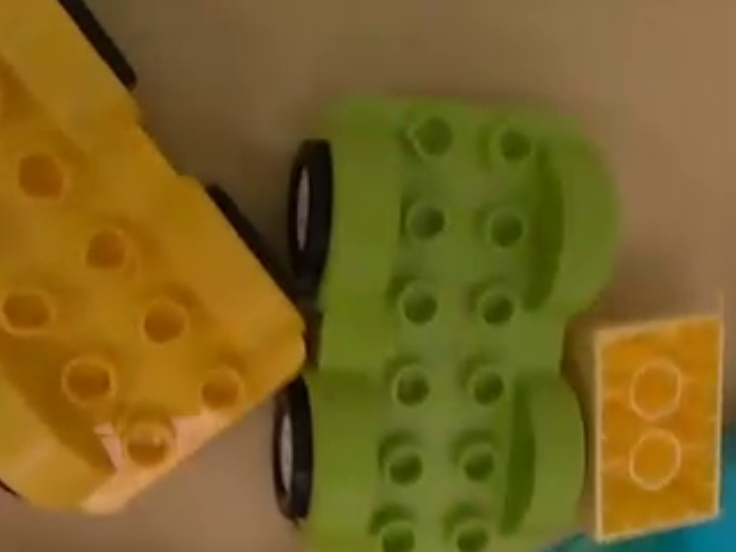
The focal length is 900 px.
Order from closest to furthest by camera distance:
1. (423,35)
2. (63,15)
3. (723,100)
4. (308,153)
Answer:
(63,15), (308,153), (423,35), (723,100)

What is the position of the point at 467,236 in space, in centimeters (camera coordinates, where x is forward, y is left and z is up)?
(17.1, -1.9, 0.7)

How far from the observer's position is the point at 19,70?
0.470 feet

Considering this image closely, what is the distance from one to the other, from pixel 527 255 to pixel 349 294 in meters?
0.04

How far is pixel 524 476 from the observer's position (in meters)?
0.18

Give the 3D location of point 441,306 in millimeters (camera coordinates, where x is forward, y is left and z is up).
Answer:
(169, -14, -6)

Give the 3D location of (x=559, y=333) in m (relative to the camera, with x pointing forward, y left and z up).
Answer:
(0.181, -0.039, -0.012)

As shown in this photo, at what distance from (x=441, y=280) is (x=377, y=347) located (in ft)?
0.06

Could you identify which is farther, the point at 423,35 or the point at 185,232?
the point at 423,35

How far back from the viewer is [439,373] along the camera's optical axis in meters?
0.17

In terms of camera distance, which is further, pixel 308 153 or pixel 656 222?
pixel 656 222

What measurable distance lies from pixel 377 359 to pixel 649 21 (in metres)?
0.10

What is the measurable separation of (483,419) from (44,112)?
0.322 feet

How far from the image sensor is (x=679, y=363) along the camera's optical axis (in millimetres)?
195

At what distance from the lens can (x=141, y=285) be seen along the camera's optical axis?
15.5 cm

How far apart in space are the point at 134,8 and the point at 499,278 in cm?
8.5

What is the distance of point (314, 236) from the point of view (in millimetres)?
162

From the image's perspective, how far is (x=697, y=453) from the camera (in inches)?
7.85

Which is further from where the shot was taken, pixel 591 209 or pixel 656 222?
pixel 656 222

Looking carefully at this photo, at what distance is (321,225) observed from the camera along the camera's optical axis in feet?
0.53

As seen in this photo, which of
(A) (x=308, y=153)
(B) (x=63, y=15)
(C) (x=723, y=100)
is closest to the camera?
(B) (x=63, y=15)

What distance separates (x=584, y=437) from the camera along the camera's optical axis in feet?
0.63

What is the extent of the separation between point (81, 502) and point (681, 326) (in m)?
0.13
